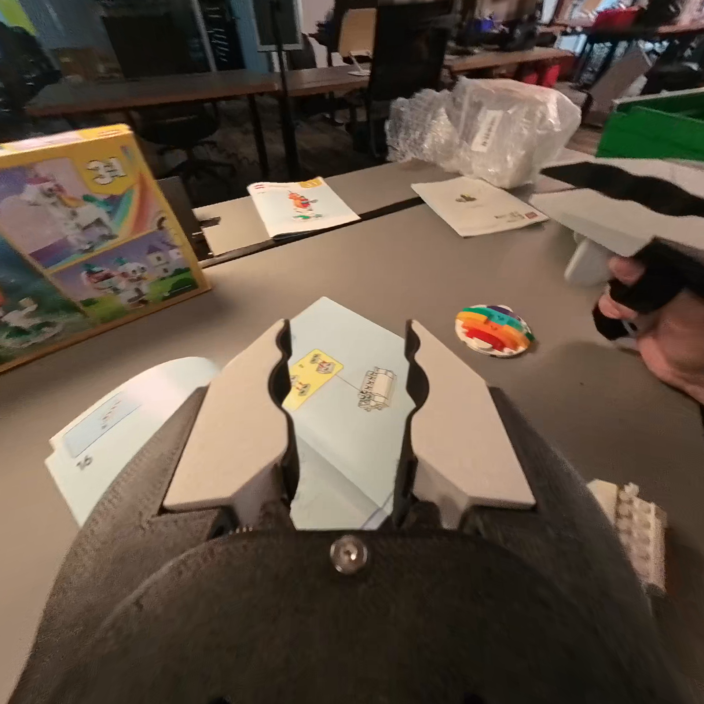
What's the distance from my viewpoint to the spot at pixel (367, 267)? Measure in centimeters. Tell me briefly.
Looking through the camera, the spot at pixel (367, 267) is about 34.0 centimeters away.
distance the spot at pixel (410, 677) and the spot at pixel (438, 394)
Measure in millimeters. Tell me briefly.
distance from the spot at pixel (410, 677) to the spot at pixel (438, 394) is roughly 62 millimeters
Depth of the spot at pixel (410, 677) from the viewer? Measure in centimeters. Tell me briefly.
From where the picture was taken, the spot at pixel (410, 677) is about 3.8 centimeters away.
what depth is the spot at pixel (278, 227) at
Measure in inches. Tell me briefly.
From where the picture was taken, the spot at pixel (278, 227) is about 15.6 inches away.
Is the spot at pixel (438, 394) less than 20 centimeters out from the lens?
Yep
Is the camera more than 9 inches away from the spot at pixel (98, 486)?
Nope
